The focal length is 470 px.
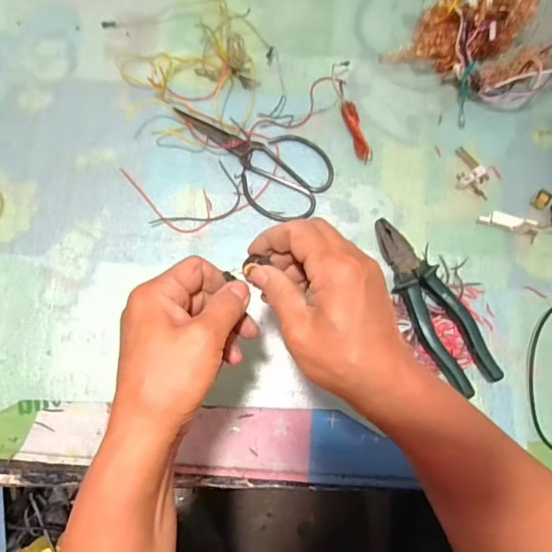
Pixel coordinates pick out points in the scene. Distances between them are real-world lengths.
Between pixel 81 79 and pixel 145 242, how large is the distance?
0.730 feet

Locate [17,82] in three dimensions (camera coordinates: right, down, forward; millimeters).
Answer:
(-311, -232, 560)

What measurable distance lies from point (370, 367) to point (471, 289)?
279mm

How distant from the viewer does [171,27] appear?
57.9 centimetres

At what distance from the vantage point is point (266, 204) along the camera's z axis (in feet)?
1.718

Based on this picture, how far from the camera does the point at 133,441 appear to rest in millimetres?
248

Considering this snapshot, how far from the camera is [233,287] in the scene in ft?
1.001

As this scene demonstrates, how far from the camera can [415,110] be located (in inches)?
21.70

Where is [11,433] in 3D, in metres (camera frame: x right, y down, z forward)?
(-0.265, 0.158, 0.467)

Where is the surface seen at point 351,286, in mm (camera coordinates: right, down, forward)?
(43, 6, 267)

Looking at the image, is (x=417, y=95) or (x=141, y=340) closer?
(x=141, y=340)

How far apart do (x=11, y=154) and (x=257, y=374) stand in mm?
381

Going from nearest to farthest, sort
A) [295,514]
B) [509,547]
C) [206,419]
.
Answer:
[509,547]
[206,419]
[295,514]

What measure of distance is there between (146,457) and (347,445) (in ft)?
0.859

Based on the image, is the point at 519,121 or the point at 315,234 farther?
the point at 519,121

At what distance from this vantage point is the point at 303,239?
0.286 metres

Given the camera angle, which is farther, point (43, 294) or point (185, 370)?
point (43, 294)

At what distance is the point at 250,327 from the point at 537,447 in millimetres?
334

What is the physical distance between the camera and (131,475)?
24.6cm

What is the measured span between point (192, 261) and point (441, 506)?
0.702 ft

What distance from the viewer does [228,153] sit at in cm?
53.3

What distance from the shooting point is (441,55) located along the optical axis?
0.530 m

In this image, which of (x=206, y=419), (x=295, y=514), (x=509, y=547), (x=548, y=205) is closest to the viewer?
(x=509, y=547)
